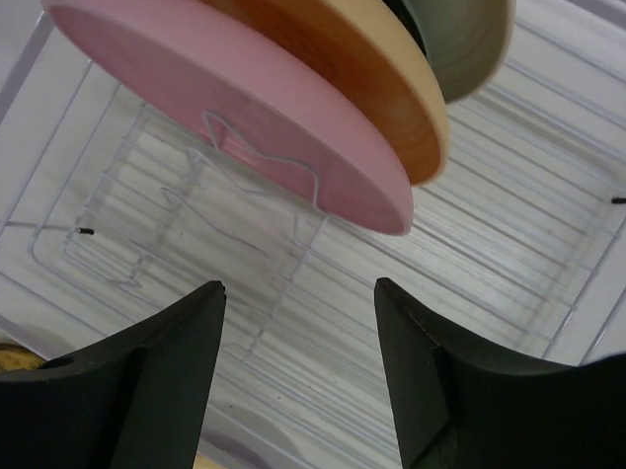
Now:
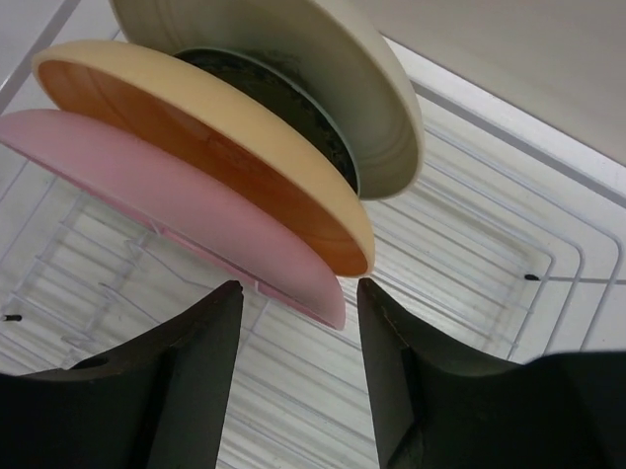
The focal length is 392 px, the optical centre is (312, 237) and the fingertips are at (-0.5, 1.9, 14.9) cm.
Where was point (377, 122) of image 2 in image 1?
[456, 3]
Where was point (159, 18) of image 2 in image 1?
out of view
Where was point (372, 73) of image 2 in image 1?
out of view
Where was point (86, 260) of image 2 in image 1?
[149, 178]
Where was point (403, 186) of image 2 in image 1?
[480, 81]
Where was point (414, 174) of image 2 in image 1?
[494, 64]
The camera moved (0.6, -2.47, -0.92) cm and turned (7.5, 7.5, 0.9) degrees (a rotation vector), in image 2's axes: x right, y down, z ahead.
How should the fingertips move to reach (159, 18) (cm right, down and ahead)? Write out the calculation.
Match in image 1: out of view, so can't triangulate
Depth: about 22.0 cm
Right of the camera: about -8.7 cm
Down from the camera: about -12.5 cm
From the fingertips = (right, down, depth) - fingertips = (-8.7, -12.5, 22.0) - (-0.5, 1.9, 14.9) = (-8.2, -14.4, 7.1) cm
Is that point where the fingertips would close? no
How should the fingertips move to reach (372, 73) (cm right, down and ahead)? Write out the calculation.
Match in image 1: out of view, so can't triangulate
Depth: about 16.7 cm
Right of the camera = (x - centre x) * depth / focal length = (372 - 312) * 16.7 / 392 = 2.6 cm
Down from the camera = (y - centre y) * depth / focal length = (73 - 237) * 16.7 / 392 = -7.0 cm
From the fingertips = (right, down, depth) - fingertips = (2.6, -7.0, 16.7) - (-0.5, 1.9, 14.9) = (3.1, -8.9, 1.8) cm
Is that point where the fingertips would close? no
